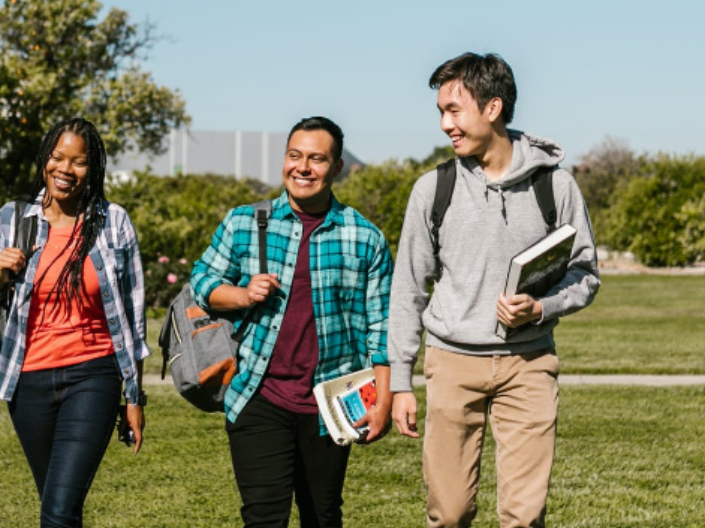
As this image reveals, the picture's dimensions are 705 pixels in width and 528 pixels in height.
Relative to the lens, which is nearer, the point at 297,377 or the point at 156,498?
the point at 297,377

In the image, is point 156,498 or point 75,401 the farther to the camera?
point 156,498

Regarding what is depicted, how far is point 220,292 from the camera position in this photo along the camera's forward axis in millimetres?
4341

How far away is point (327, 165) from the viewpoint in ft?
14.3

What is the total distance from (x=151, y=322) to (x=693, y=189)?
25763mm

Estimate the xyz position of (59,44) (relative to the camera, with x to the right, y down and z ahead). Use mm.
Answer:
(-8266, -6193, 38244)

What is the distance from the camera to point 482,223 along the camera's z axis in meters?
4.20

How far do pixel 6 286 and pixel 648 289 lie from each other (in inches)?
980

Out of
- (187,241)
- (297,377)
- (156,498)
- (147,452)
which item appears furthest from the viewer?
(187,241)

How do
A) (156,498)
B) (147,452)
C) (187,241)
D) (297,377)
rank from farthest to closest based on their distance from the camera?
1. (187,241)
2. (147,452)
3. (156,498)
4. (297,377)

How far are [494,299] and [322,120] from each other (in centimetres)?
83

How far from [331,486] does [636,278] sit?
1169 inches

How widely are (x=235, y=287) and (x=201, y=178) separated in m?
44.6

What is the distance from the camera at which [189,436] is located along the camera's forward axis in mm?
9163

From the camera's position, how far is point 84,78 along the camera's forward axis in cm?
3430

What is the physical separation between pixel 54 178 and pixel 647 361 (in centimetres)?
1037

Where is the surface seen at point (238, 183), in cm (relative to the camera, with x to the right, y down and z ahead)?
(-398, -282, 4752)

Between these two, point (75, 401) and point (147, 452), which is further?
point (147, 452)

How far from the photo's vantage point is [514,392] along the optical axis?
4.19 metres

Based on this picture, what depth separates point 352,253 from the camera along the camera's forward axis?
14.5 ft

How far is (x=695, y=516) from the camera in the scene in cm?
682

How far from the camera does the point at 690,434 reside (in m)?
9.44

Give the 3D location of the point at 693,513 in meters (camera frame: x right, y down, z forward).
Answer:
(1.72, 1.26, 6.89)
